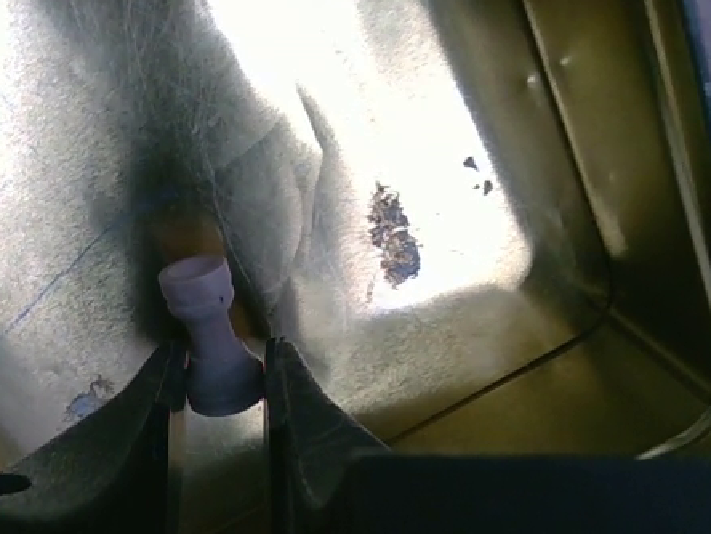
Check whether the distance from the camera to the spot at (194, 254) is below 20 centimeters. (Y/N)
Y
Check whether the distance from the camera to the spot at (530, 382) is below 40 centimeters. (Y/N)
Y
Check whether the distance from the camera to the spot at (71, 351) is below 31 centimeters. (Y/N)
Y
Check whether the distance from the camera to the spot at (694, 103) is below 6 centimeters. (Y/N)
N
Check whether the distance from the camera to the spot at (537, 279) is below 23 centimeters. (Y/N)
Y
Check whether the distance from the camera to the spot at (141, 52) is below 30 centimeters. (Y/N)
Y
